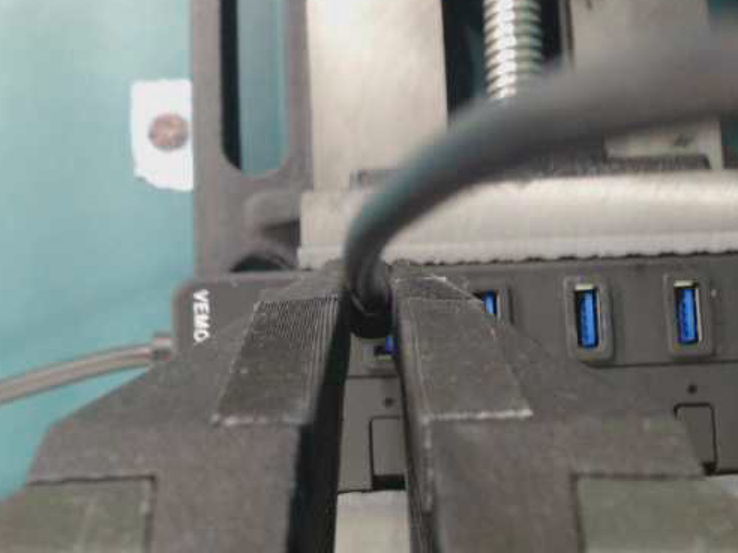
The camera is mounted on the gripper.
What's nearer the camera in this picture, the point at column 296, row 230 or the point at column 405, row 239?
the point at column 405, row 239
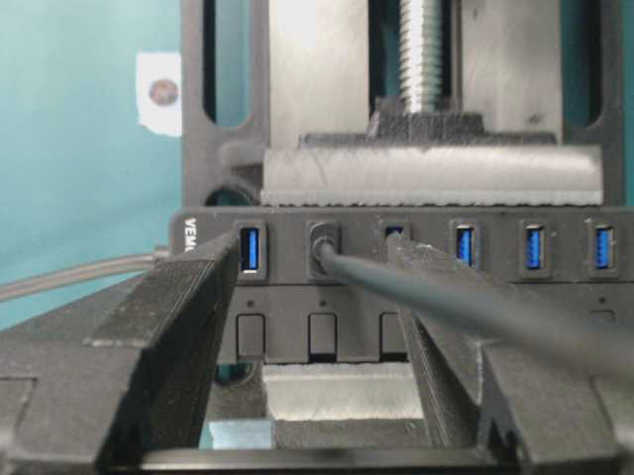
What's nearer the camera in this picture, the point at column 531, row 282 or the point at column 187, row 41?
the point at column 531, row 282
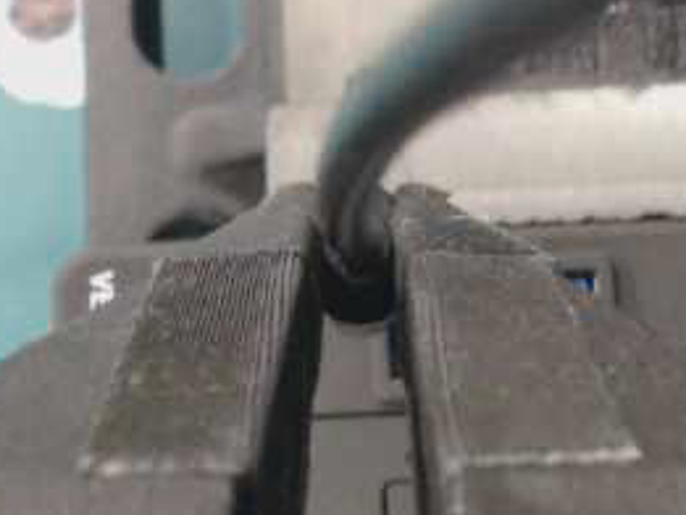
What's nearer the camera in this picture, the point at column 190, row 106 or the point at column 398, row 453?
the point at column 398, row 453
